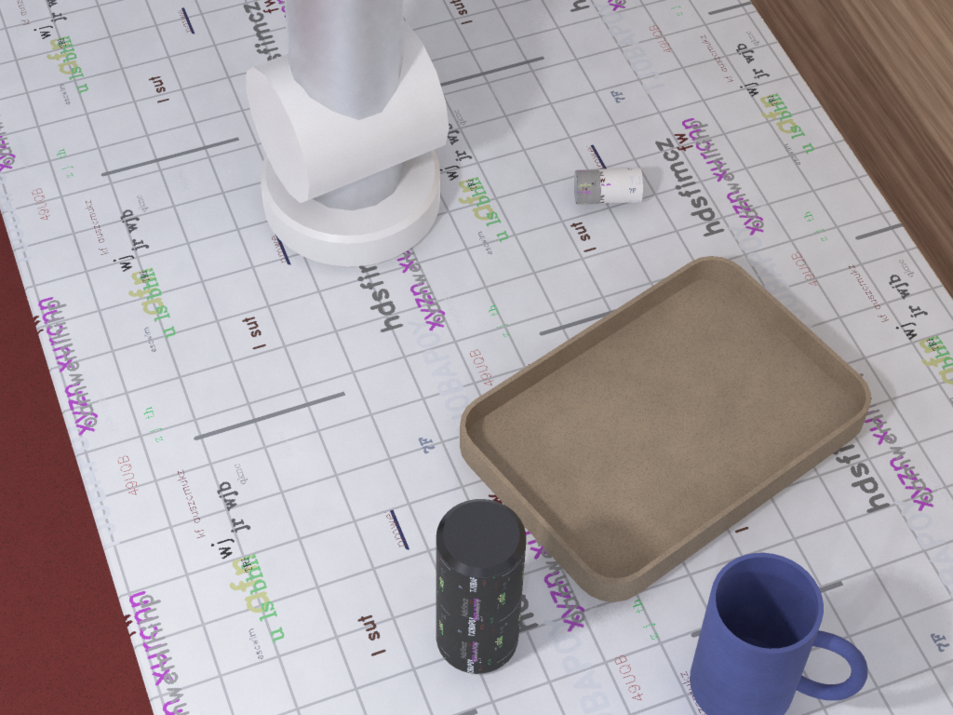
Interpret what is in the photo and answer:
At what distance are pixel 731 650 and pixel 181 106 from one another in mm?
653

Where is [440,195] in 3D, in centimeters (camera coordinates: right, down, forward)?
(-2.7, -12.4, 138.0)

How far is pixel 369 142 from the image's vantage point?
1256 millimetres

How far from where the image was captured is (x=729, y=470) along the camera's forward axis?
123.5 cm

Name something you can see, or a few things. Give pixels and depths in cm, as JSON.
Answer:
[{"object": "mug", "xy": [769, 619], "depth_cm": 113.3}, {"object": "can", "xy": [478, 585], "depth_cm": 104.6}]

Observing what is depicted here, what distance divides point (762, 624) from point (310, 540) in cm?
30.2

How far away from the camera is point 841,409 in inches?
49.87

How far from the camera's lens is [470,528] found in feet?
3.456

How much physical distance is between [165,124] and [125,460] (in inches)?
12.35

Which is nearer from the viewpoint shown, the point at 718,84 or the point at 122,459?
the point at 122,459

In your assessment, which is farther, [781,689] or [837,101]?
[837,101]

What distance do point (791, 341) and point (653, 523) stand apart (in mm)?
188

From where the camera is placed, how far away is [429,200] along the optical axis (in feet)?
4.376

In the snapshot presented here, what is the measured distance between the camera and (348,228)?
1314 millimetres

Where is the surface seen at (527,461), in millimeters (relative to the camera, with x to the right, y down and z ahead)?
(35, 71, 1237)

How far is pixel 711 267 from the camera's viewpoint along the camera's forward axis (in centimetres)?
132.2

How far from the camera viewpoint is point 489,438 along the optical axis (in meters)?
1.247

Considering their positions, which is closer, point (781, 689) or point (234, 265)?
point (781, 689)
